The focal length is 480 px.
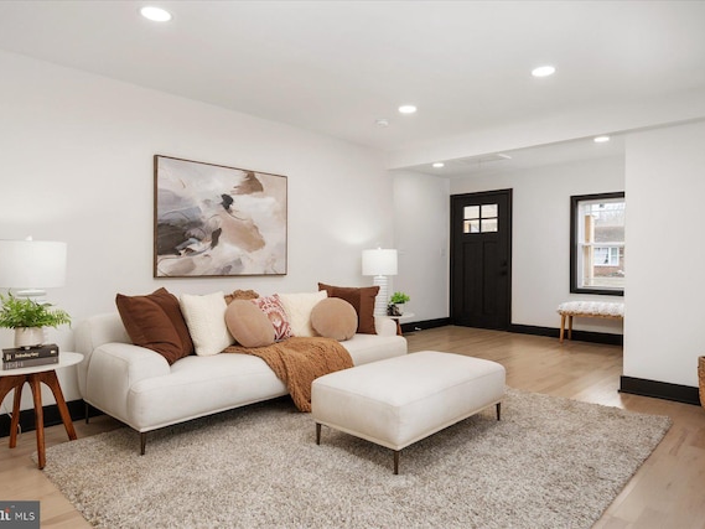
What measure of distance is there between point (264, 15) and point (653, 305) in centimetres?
365

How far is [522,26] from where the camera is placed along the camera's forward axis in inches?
107

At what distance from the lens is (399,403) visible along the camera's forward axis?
2.42 metres

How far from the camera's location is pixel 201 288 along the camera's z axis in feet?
13.4

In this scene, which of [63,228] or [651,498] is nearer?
[651,498]

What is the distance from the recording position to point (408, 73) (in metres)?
3.42

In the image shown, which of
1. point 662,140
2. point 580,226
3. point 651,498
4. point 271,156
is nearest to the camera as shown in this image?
point 651,498

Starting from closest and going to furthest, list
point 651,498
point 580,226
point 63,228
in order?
point 651,498
point 63,228
point 580,226

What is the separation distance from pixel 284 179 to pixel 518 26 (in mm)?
2591

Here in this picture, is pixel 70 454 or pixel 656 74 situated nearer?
pixel 70 454

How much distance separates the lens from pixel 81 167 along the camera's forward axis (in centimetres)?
340

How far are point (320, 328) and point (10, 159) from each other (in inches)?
96.7

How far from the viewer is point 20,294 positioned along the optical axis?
9.37ft

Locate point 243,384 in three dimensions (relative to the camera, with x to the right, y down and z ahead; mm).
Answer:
(-704, 775, 3112)

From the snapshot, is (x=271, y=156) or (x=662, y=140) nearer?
(x=662, y=140)

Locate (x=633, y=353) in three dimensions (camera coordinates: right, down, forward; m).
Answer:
(2.36, 0.75, 4.07)

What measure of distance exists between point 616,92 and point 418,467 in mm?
3195

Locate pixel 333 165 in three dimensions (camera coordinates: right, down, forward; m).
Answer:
(-0.20, -1.08, 5.25)

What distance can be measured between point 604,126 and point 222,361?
3.60 m

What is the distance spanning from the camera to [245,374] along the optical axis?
124 inches

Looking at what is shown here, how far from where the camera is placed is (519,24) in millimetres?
2686

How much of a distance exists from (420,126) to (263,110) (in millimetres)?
1558

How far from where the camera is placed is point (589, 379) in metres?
4.41
